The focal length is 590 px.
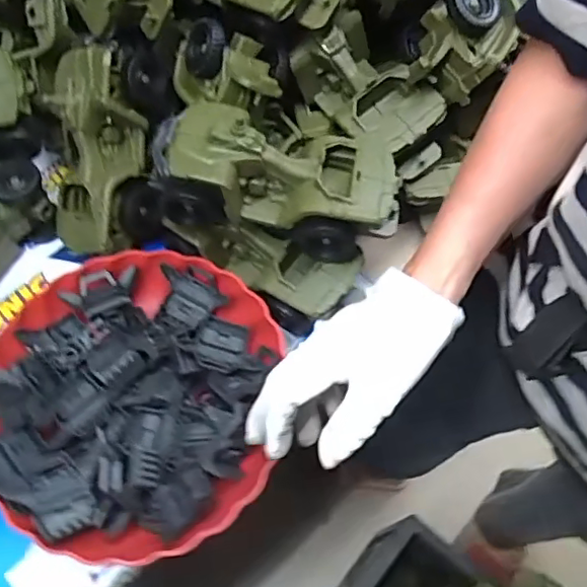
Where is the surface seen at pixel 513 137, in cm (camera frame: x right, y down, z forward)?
(13.4, -9.6, 36.8)

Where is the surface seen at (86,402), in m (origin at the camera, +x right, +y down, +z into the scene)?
(-0.169, 0.089, 0.474)

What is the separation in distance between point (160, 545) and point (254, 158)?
29.1cm

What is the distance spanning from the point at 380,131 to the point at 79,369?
12.83 inches

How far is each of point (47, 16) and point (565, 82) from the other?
44.1 cm

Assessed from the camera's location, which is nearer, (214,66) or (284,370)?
(284,370)

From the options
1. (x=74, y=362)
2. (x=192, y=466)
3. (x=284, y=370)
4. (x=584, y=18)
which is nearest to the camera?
(x=584, y=18)

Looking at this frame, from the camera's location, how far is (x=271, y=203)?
47.3cm

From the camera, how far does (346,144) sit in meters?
0.465

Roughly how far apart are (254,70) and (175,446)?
307 millimetres

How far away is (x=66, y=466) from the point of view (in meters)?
0.434

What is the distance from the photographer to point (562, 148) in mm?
367

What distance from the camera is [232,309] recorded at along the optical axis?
52.0 cm

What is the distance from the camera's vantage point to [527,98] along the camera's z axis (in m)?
0.368

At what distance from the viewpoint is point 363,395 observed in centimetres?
36.5

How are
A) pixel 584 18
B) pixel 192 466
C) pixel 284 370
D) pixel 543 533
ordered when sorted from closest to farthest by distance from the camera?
1. pixel 584 18
2. pixel 284 370
3. pixel 192 466
4. pixel 543 533

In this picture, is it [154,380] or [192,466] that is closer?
[192,466]

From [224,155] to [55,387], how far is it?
0.243m

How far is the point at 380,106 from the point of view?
1.725ft

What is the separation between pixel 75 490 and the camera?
0.427m

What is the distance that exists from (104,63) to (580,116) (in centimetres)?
34.9

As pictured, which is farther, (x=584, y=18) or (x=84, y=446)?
(x=84, y=446)

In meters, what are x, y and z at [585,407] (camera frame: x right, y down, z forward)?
(0.187, 0.073, 0.388)
